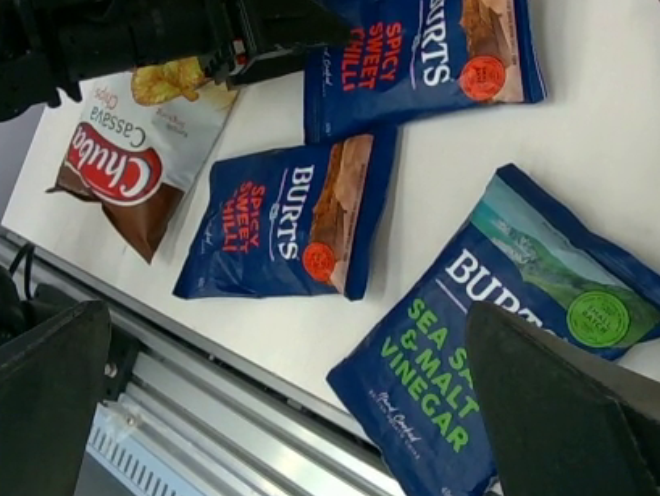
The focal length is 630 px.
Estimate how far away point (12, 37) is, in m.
0.382
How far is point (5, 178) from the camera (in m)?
0.876
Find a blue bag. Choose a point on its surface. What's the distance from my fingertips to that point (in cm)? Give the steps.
Where the fingertips would meet: pixel (284, 309), depth ≈ 14.9 cm
Blue bag: pixel (288, 228), depth ≈ 47.7 cm
Forward = object depth - fingertip depth = 47.7 - 14.9 = 32.8 cm
Right of the fingertips ≈ -0.1 cm
Down from the fingertips ≈ -1.8 cm
Total distance = √(forward² + right² + down²) = √(32.8² + (-0.1)² + (-1.8)²) = 32.8 cm
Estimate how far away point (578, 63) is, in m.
0.406
